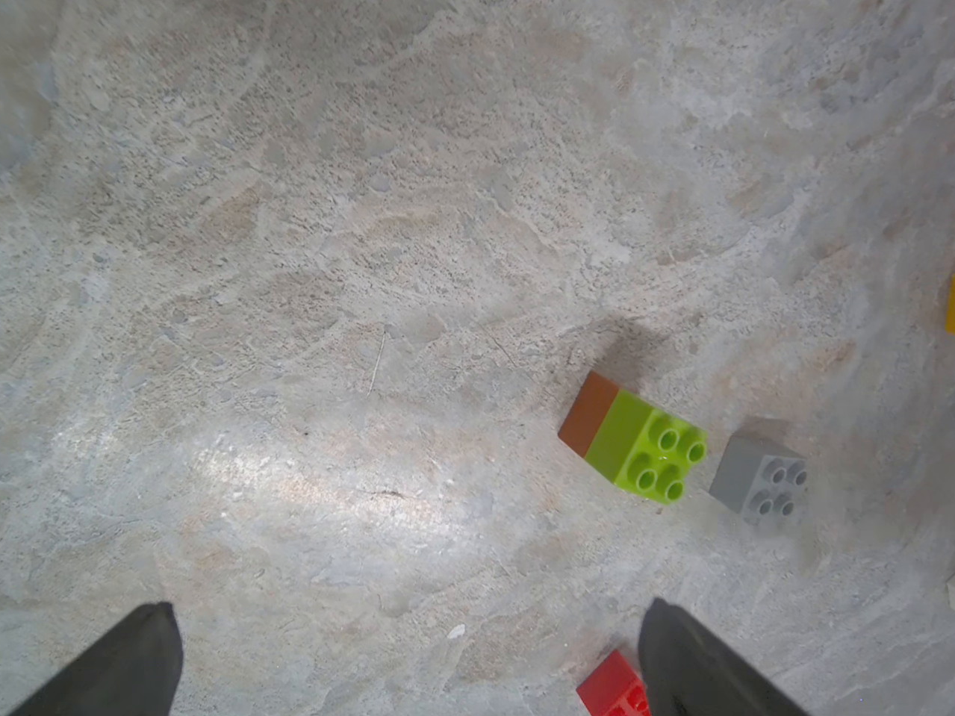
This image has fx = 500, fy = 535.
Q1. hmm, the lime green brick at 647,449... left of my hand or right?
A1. right

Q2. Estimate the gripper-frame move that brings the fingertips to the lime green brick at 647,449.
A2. 8.9cm to the right, 3.1cm down, 8.8cm forward

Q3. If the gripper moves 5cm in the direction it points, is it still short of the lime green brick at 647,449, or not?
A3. yes

